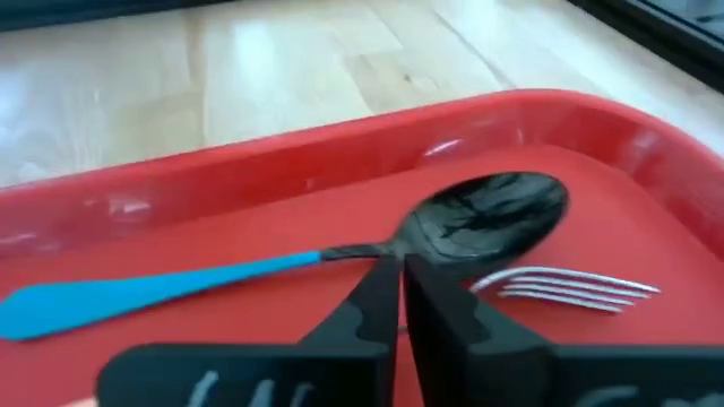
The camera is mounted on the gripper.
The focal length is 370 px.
Prompt: Roughly how far is the tray at (283, 180) from the spot at pixel (134, 223) in the actual scene? Measure in centimetres. Answer in JSON.
Response: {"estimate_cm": 6}

Prompt: which is deeper the spot at pixel (276, 42) or the tray at (283, 180)
Answer in JSON.
Response: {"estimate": "spot at pixel (276, 42)"}

Prompt: For the log: distance between the spot at pixel (276, 42) and the spoon at (338, 254)? Measure in centimetres. Answer in JSON.
Response: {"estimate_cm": 19}

Prompt: Is the spot at pixel (296, 285) set back farther from the camera than the spot at pixel (572, 27)? Answer in JSON.
Response: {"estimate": false}

